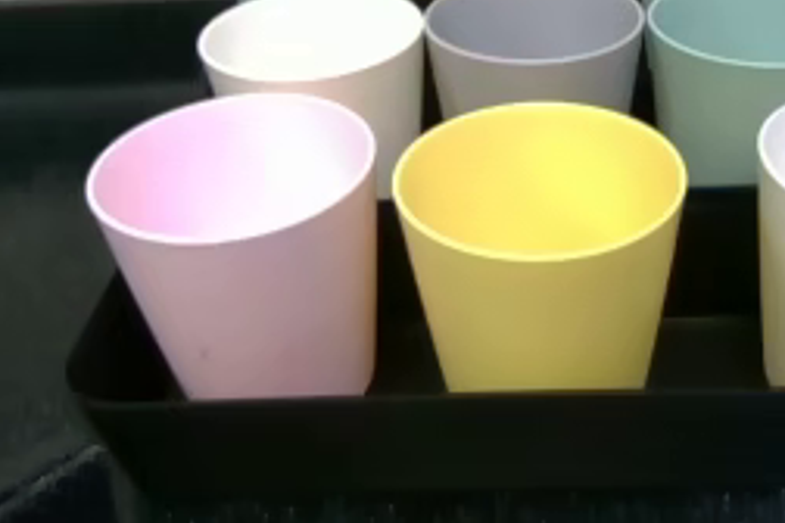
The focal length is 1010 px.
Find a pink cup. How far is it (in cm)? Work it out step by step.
Pixel: (228, 188)
Opposite edges: (232, 98), (232, 396)
Size in pixels = 396 − 98 = 298 px
Actual size ≈ 8.6 cm
Depth = focal length × actual size / size in pixels = 1010 × 8.6 / 298 = 29.1 cm
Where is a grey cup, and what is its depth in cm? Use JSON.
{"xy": [534, 35], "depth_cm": 37.0}
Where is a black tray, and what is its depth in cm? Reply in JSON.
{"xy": [721, 434], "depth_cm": 27.1}
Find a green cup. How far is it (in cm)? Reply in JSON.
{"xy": [761, 38], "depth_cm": 36.1}
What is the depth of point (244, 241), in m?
0.24
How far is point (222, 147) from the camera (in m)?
0.29
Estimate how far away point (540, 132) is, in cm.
28.4
